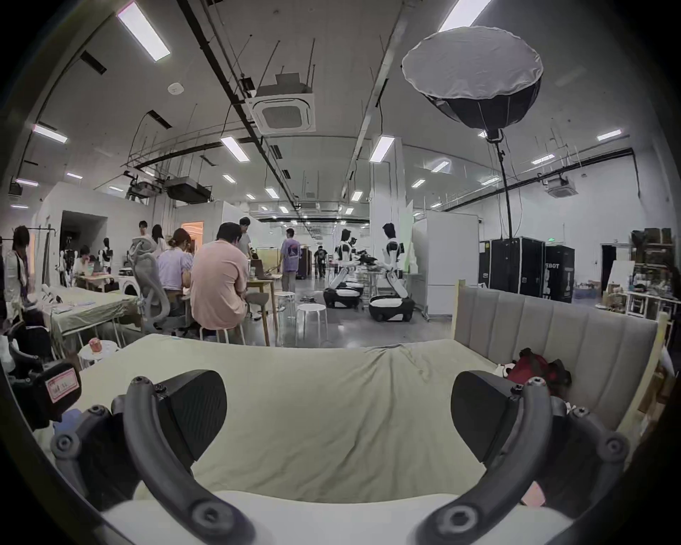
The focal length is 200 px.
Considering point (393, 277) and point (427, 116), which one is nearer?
point (393, 277)

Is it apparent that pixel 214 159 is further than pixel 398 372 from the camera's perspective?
Yes

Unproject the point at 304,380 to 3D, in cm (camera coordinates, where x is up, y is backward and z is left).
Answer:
(-43.5, -73.2, 14.5)

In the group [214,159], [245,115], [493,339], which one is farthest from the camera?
[214,159]

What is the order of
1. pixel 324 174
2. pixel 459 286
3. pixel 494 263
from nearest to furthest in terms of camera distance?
pixel 459 286 → pixel 494 263 → pixel 324 174

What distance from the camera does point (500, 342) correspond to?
72.0 centimetres

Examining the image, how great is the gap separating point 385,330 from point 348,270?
1633 mm

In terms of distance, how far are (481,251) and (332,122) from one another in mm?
5339

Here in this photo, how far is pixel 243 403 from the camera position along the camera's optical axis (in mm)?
543

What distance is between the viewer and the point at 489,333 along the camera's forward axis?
801 mm

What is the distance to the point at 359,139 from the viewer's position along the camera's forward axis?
448.3 centimetres

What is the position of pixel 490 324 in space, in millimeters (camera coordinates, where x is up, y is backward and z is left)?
(-258, -804, -744)

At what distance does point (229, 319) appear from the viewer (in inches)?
52.23

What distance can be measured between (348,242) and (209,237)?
4.971m

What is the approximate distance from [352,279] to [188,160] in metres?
7.160

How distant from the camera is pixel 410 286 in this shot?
371.9 cm

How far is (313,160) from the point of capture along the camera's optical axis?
6766mm

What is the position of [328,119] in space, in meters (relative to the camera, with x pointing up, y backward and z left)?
(4.341, -4.647, 0.343)

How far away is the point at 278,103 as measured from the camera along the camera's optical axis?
218.3cm

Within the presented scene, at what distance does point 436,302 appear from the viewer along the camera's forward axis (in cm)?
308.7

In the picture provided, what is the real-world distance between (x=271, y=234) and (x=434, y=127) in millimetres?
7059

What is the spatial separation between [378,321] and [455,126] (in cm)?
587.3

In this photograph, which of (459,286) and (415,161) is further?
(415,161)
